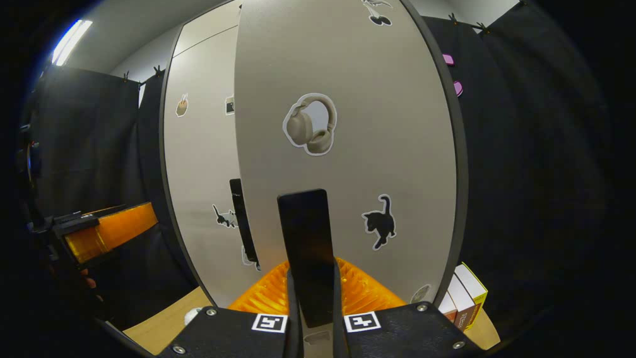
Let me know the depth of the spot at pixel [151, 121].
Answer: roughly 28.4 inches
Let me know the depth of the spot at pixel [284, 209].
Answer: roughly 4.7 inches
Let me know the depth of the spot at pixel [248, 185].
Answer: roughly 5.6 inches
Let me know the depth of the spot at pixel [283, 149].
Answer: roughly 5.9 inches
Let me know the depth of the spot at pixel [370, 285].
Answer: roughly 3.9 inches
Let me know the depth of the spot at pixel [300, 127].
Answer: roughly 6.0 inches
